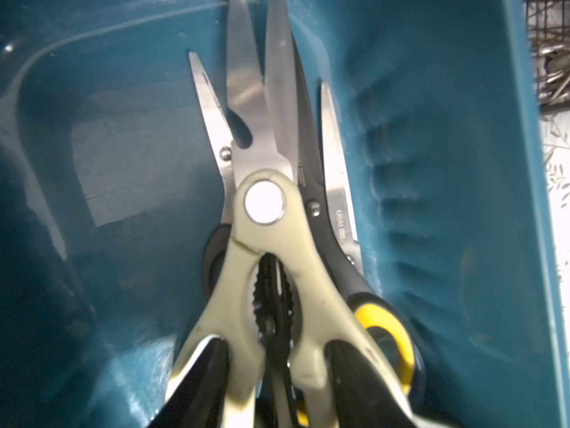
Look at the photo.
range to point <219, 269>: 96 millimeters.
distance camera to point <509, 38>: 63 millimeters.
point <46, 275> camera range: 87 millimeters.
